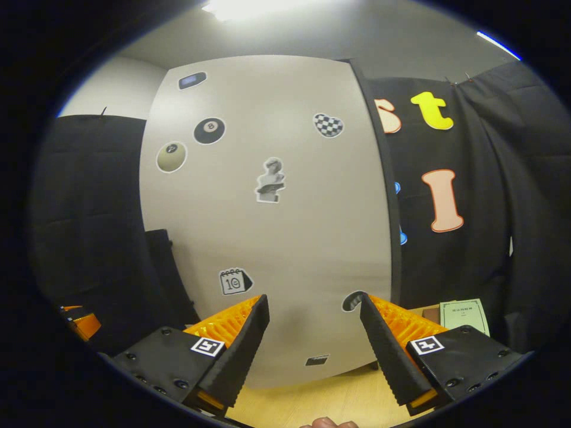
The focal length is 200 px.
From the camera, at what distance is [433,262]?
62.8 centimetres

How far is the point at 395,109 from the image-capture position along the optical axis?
685 millimetres

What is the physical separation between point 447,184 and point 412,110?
1.503ft

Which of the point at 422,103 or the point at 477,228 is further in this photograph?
the point at 422,103

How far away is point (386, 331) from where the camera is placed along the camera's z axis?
7.7cm

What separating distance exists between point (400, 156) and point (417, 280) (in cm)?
63.4

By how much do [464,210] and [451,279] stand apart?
1.236ft

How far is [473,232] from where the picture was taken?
0.55 m

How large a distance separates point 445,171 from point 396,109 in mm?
419

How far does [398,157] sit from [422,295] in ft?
2.41

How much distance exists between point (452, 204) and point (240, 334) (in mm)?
926

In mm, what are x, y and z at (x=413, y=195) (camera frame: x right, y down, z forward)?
(529, -94, 668)

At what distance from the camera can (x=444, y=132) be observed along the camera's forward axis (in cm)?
60.8

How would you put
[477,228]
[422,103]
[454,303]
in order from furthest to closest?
[422,103] > [477,228] > [454,303]

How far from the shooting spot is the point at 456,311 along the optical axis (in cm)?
37.2

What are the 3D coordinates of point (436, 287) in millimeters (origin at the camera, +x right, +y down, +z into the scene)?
(681, 389, 616)

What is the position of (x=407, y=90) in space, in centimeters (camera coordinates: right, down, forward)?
(61.4, -77.6, 65.8)

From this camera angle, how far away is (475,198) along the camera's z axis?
1.807 ft

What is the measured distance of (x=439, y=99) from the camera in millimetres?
595

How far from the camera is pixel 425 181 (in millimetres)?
650

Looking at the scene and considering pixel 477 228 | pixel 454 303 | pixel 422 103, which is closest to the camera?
pixel 454 303

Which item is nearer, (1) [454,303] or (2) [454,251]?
(1) [454,303]

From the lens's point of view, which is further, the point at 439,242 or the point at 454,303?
the point at 439,242
